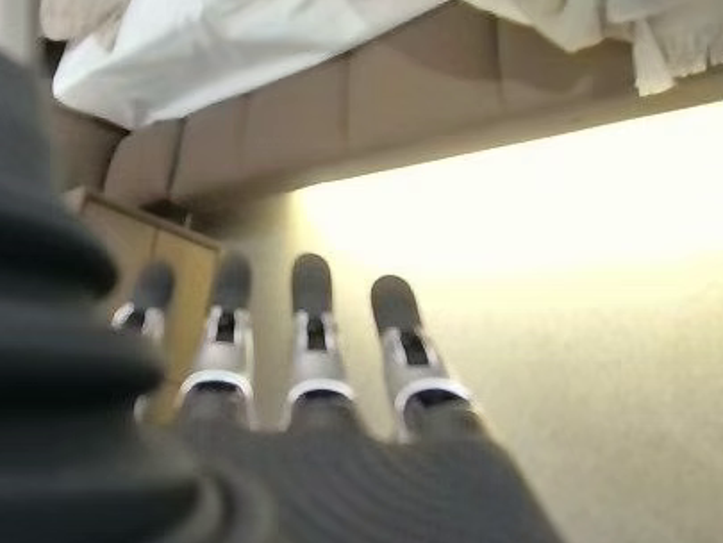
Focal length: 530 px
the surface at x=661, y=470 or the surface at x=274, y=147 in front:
the surface at x=661, y=470
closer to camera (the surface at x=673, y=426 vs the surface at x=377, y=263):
the surface at x=673, y=426
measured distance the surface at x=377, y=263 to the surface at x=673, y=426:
15.3 inches
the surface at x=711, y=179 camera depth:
26.1 inches
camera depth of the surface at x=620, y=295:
27.0 inches
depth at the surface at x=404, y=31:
26.3 inches
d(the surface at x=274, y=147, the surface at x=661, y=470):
22.9 inches
